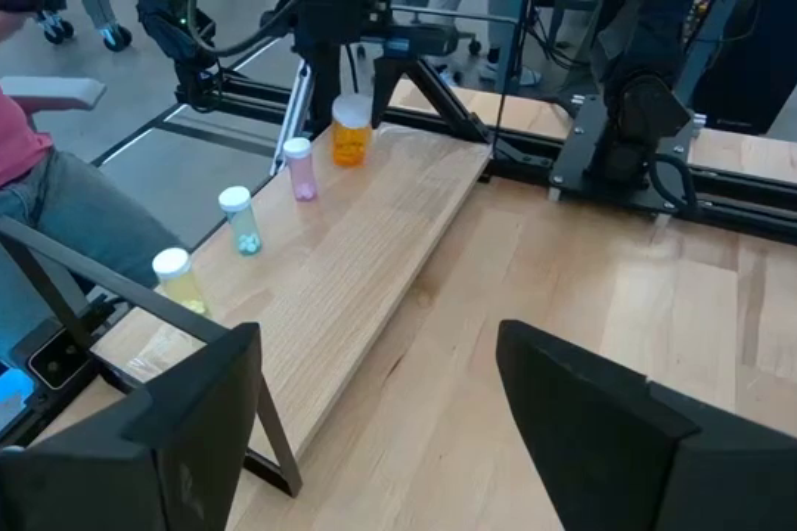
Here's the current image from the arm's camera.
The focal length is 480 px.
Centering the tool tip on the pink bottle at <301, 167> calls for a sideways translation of six centimetres to the left.
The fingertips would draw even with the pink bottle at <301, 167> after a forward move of thirty-seven centimetres.
